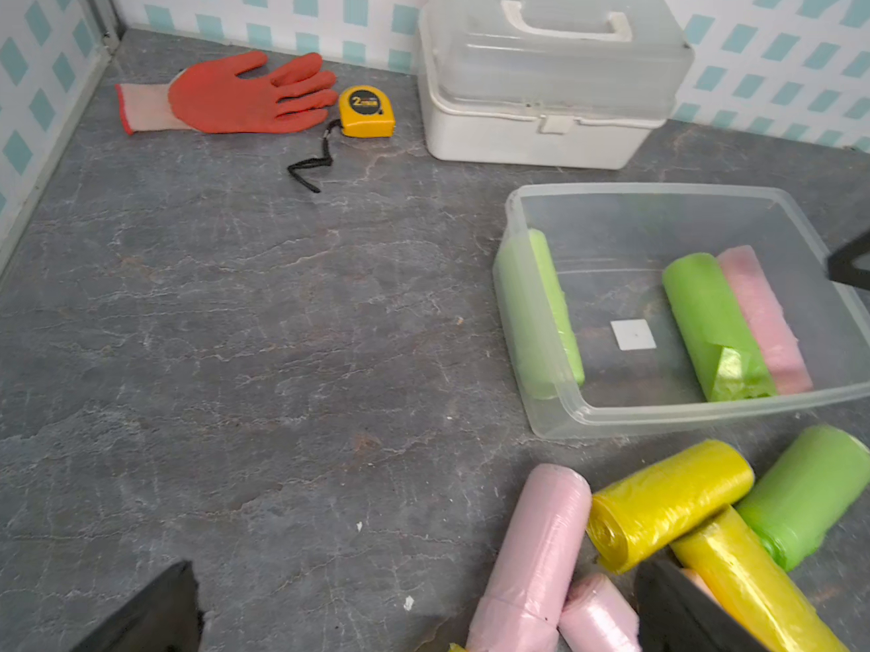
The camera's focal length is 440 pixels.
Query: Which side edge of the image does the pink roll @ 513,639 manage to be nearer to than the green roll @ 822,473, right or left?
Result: Left.
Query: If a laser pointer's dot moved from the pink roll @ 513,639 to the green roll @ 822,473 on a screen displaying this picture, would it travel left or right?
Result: Right.
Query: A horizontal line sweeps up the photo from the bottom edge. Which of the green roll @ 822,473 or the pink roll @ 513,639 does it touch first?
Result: The pink roll.
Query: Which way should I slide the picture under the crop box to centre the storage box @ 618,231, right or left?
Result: Left.
